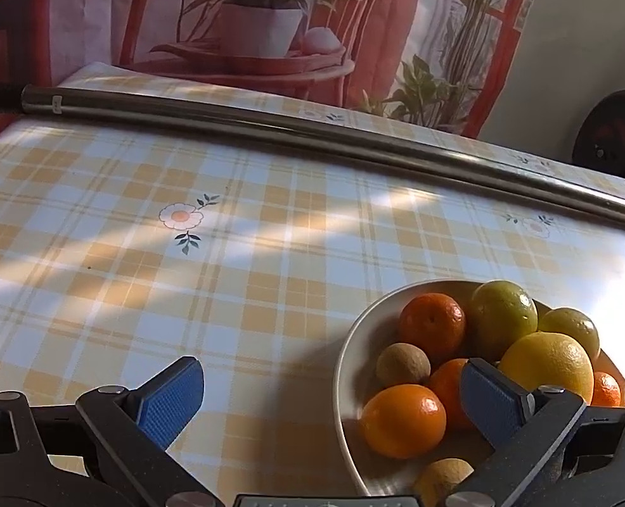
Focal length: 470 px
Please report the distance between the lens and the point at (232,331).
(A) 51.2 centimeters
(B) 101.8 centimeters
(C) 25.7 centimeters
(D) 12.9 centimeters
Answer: C
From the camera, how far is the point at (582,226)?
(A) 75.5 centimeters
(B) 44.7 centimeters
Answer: B
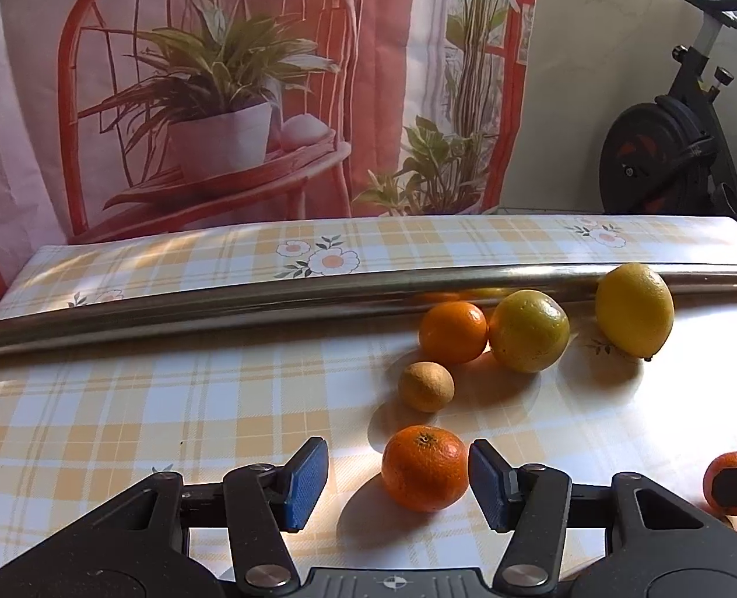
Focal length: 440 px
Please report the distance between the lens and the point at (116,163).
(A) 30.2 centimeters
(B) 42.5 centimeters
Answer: B
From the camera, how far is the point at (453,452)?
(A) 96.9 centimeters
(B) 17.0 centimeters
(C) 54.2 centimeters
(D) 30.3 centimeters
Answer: B
